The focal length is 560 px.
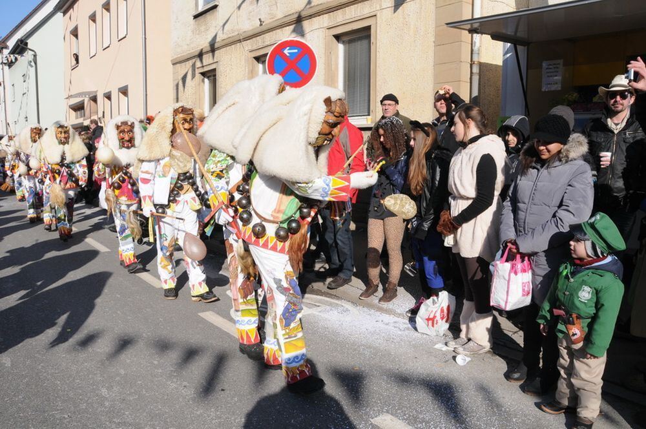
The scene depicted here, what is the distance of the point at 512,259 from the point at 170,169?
3.55 m

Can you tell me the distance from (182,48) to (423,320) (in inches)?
528

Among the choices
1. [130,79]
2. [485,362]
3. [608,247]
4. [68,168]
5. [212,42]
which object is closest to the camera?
[608,247]

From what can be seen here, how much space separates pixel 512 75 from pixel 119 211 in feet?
19.8

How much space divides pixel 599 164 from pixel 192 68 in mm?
12964

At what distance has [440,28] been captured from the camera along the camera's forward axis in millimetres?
8305

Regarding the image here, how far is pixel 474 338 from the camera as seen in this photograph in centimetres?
436

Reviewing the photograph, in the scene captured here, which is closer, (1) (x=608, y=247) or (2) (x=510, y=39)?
(1) (x=608, y=247)

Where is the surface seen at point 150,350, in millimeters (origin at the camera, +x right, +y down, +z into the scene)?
(-1375, 1086, 4461)

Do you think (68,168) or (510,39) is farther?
(68,168)

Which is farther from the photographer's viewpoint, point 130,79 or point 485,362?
point 130,79

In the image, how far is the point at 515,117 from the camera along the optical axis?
550cm

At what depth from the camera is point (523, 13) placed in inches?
245

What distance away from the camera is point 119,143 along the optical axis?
7070 millimetres

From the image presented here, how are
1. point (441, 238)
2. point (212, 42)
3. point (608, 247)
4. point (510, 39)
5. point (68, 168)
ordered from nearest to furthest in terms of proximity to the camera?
point (608, 247) → point (441, 238) → point (510, 39) → point (68, 168) → point (212, 42)

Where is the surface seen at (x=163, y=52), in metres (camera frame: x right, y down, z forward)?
(-4.84, -4.91, 16.89)

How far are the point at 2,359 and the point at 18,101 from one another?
3652cm

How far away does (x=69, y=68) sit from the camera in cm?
2661

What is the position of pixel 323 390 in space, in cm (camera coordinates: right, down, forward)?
(1, 118, 374)

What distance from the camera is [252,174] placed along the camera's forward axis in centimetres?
368

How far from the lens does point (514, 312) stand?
5.26 meters

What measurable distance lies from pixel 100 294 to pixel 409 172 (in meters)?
3.60

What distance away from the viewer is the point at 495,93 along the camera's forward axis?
8.62m
